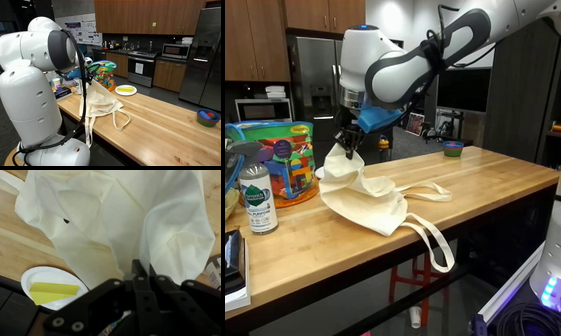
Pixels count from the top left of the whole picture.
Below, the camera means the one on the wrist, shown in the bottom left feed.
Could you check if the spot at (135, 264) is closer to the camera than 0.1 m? no
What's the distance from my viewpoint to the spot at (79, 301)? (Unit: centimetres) 9.8 cm
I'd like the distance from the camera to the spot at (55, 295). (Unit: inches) 19.8 in
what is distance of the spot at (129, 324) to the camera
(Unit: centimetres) 8.5 cm
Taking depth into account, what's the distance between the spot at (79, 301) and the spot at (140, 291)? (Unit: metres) 0.037 m
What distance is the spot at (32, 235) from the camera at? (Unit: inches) 16.7 in
